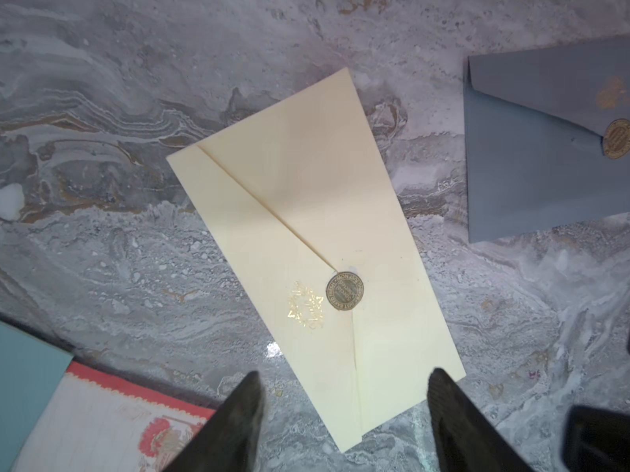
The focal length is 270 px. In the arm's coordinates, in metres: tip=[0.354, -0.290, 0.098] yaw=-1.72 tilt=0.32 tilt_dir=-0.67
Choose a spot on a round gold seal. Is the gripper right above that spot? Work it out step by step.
Round gold seal: pixel (346, 284)
Where the gripper would land: (326, 288)
Error right in the picture: about 0.014 m
Error up in the picture: about 0.002 m
Picture right, in the arm's axes = (cos(yaw), sin(yaw)) = (cos(-1.72), sin(-1.72)) = (-0.149, -0.989)
Picture up, in the arm's axes = (-sin(yaw), cos(yaw)) = (0.989, -0.149)
Move = error right * picture right + error up * picture up = 0.014 * (-0.149, -0.989) + 0.002 * (0.989, -0.149) = (0.000, -0.014) m
Goal = tip + move = (0.354, -0.290) + (0.000, -0.014) = (0.354, -0.304) m
Length of the move = sqrt(0.000^2 + (-0.014)^2) = 0.014 m
Lined up (within 0.02 m)? 0.014 < 0.02, so yes
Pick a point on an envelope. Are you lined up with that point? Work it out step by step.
Envelope: pixel (285, 181)
Where the gripper would land: (326, 288)
Error right in the picture: about -0.023 m
Error up in the picture: about 0.065 m
Picture right, in the arm's axes = (cos(yaw), sin(yaw)) = (cos(-1.72), sin(-1.72)) = (-0.149, -0.989)
Picture up, in the arm's axes = (-sin(yaw), cos(yaw)) = (0.989, -0.149)
Move = error right * picture right + error up * picture up = -0.023 * (-0.149, -0.989) + 0.065 * (0.989, -0.149) = (0.068, 0.013) m
Goal = tip + move = (0.354, -0.290) + (0.068, 0.013) = (0.422, -0.277) m
Length of the move = sqrt(0.068^2 + 0.013^2) = 0.069 m
Lined up (within 0.02 m)? 0.069 >= 0.02, so no
